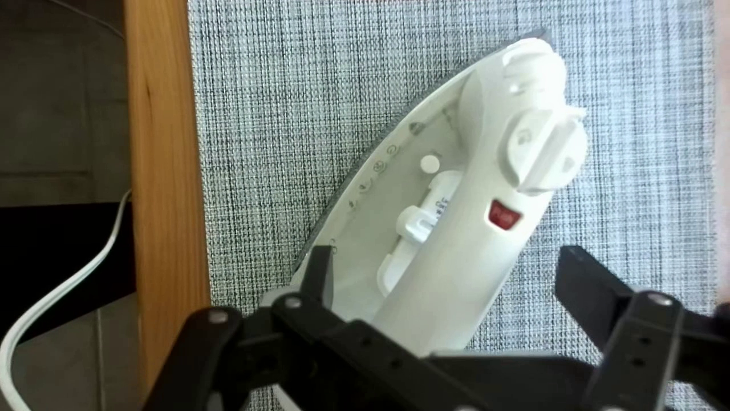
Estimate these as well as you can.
Query: What's the depth to the spot at <541, 157>?
[A] 7.2 cm
[B] 3.4 cm
[C] 1.6 cm
[D] 15.1 cm
Result: D
Query: Tell me whether the spot at <563, 225> is closer to the camera than the spot at <67, 36>.
[A] Yes
[B] No
Result: A
Query: Compare the spot at <650, 269> with the spot at <378, 209>: which one is closer to the camera?
[A] the spot at <378, 209>
[B] the spot at <650, 269>
Result: A
Query: How far does the spot at <348, 91> lie from the point of view of this shot?
[A] 25.2 cm
[B] 11.7 cm
Result: A
Query: how far is it the spot at <541, 157> to the spot at <650, 269>
[A] 4.0 cm
[B] 1.9 cm
[C] 17.9 cm
[D] 8.5 cm
Result: C
Query: What's the distance from my viewpoint to the spot at <321, 180>?
[A] 25.6 cm
[B] 14.1 cm
Result: A
